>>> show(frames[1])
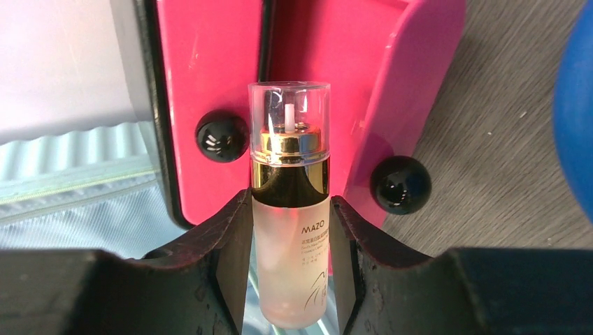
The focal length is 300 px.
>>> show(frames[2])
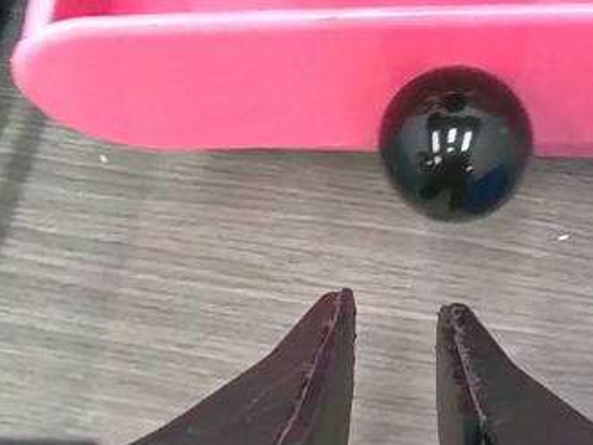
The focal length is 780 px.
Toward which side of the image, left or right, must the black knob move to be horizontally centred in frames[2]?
Left.
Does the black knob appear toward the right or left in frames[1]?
Right.
